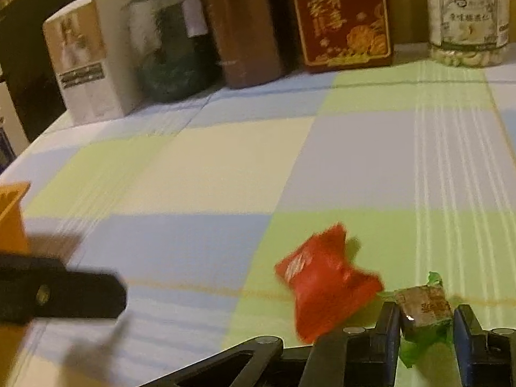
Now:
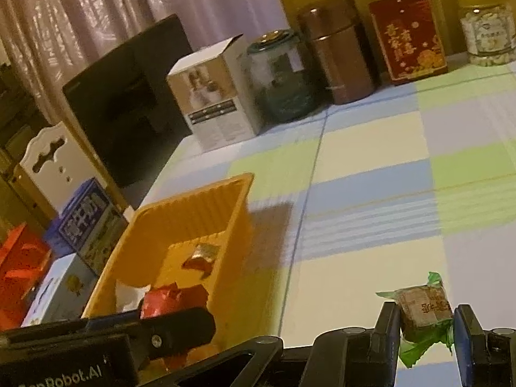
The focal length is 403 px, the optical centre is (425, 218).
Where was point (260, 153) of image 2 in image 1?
[111, 141]
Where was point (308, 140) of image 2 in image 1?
[163, 134]
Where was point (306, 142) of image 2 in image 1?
[159, 137]
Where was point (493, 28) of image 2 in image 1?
[472, 8]
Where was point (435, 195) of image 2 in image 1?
[237, 305]
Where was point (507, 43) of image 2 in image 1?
[490, 35]
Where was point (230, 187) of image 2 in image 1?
[9, 198]
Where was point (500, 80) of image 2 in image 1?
[463, 89]
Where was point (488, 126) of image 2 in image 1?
[405, 169]
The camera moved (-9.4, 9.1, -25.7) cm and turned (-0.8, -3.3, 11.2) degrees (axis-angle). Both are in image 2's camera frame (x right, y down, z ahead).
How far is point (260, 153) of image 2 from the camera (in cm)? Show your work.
Match in image 1: (111, 141)
Lens distortion: too large to triangulate
Depth by eye ~ 66.3 cm
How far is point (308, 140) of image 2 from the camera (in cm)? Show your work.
Match in image 1: (163, 134)
Lens distortion: too large to triangulate
Depth by eye ~ 65.6 cm
